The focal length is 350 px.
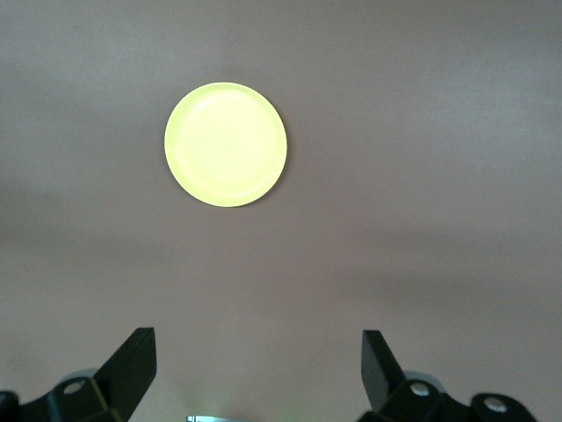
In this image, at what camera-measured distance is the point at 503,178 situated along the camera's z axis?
0.535m

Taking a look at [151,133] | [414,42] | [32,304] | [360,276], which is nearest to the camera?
[414,42]

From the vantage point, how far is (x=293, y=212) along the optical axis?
560mm

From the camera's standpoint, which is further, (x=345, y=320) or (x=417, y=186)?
(x=345, y=320)

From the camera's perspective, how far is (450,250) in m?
0.562

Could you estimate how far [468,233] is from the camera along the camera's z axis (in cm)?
55.5

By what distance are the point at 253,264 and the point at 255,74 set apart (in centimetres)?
29.6

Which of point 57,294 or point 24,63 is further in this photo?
point 57,294

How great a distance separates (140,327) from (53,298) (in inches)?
6.23

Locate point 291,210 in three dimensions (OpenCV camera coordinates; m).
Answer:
(0.017, -0.001, 0.559)

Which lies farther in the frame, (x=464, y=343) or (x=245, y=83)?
(x=464, y=343)

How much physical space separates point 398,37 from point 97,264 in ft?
1.952

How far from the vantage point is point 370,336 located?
13.8cm

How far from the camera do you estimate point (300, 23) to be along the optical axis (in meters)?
0.499

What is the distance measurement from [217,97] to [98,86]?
0.182 metres

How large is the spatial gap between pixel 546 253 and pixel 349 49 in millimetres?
451

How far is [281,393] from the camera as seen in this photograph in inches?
24.97

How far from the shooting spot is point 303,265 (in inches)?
22.76

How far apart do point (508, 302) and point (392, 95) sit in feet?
1.289

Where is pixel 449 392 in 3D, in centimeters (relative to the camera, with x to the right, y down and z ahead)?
(30.0, 32.4, 61.5)

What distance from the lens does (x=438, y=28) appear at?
494 mm

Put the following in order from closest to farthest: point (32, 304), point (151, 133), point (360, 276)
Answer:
point (151, 133)
point (360, 276)
point (32, 304)

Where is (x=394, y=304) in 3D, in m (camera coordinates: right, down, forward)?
(0.191, 0.157, 0.585)
